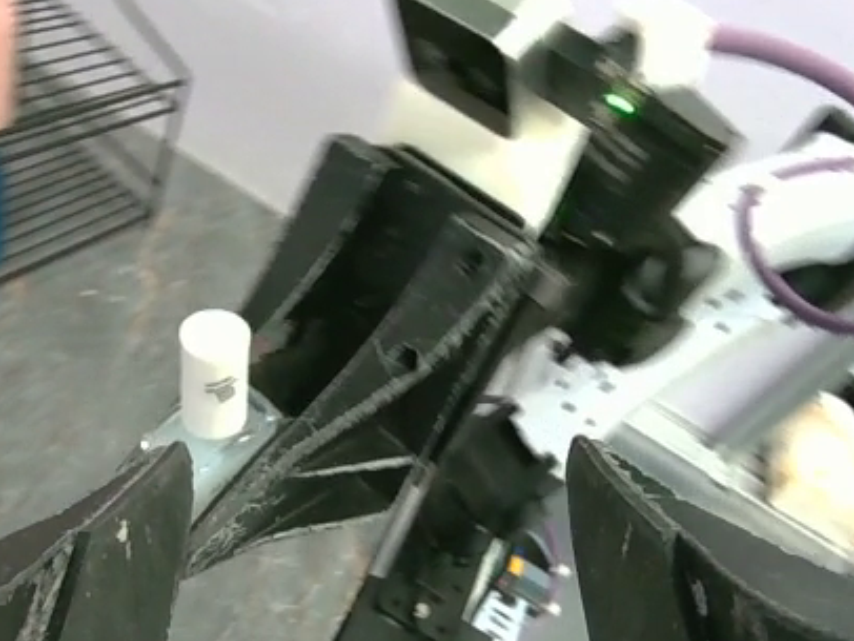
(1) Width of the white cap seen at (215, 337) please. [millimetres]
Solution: 15mm, roughly.
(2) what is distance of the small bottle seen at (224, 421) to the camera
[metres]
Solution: Close to 0.200m.
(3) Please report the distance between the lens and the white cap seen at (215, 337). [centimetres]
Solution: Maybe 18.5cm.
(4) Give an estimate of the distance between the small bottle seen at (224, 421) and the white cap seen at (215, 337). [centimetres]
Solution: Roughly 2.5cm in a straight line.
